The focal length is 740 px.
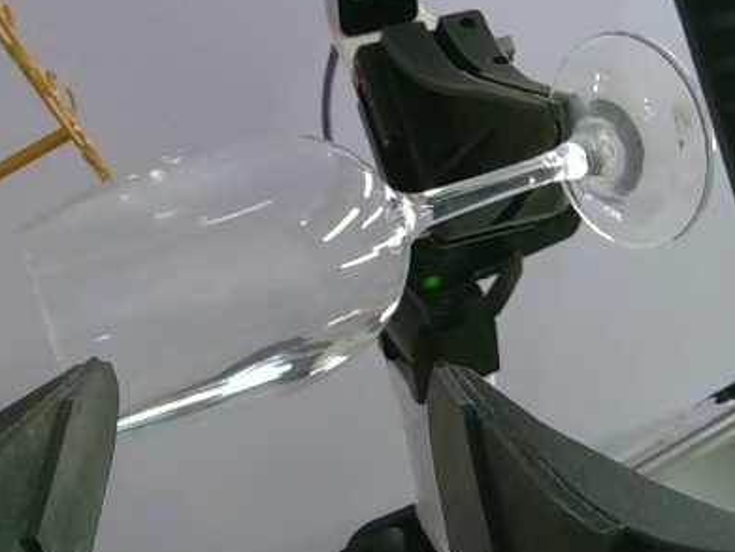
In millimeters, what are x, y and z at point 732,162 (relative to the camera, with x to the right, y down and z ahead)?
(1346, -419, 2853)

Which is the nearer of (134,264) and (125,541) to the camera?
(134,264)

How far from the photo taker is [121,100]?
74.5 centimetres

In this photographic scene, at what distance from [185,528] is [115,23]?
0.57m

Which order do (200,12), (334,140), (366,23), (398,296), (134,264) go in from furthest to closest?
(334,140)
(200,12)
(366,23)
(398,296)
(134,264)

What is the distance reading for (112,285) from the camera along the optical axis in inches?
6.27

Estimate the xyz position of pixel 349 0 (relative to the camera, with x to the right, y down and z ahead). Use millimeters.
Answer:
(-9, -134, 361)

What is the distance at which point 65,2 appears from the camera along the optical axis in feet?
2.35

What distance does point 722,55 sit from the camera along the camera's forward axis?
8.598 feet

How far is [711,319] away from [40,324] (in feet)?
2.63

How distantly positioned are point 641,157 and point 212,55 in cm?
61.4

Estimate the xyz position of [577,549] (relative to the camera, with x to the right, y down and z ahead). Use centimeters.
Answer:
(2.0, 2.6, 7.1)

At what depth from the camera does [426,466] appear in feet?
1.67

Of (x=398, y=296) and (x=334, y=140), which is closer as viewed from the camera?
(x=398, y=296)

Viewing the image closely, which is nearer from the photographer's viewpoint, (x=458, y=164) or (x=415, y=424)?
(x=458, y=164)

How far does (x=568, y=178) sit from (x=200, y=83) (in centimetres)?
59.0

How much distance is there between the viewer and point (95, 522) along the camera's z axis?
0.13m

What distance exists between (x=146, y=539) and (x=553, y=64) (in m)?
0.72

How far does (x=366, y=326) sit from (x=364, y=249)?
21mm

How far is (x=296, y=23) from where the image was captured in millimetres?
767

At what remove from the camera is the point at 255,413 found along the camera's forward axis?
0.85 metres

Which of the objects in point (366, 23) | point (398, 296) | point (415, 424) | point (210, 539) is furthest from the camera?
point (210, 539)

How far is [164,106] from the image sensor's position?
755mm
